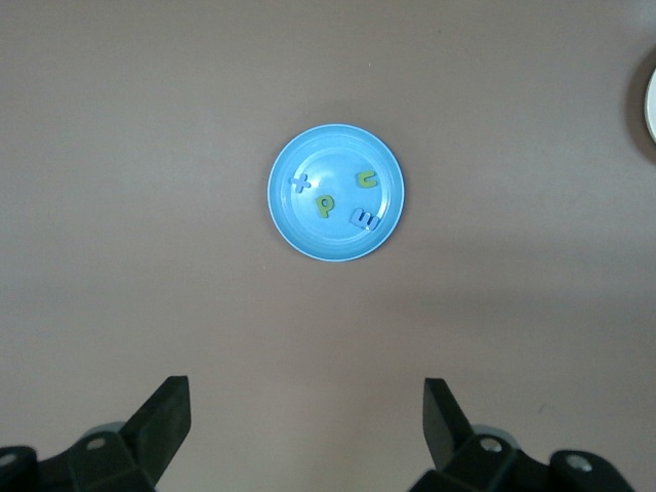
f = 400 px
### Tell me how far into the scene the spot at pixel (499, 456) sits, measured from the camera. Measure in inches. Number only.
3.9

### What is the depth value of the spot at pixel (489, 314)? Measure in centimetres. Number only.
61.8

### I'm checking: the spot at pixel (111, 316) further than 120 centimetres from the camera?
no

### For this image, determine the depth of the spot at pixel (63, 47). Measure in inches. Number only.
23.2

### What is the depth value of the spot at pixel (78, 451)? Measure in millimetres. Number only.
102

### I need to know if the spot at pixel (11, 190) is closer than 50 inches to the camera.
yes

